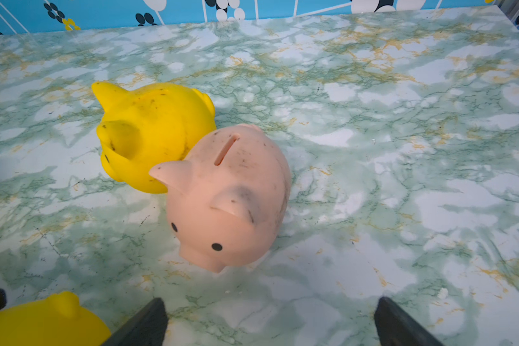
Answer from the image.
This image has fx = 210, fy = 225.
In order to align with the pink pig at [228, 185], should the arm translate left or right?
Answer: Going by the photo, left.
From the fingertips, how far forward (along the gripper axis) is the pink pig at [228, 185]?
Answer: 0.068 metres along the approach axis.
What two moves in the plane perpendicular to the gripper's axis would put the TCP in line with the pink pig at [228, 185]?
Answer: Shift 0.026 metres to the left and 0.024 metres up.
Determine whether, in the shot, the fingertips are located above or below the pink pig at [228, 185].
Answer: The fingertips appear below the pink pig at [228, 185] in the shot.
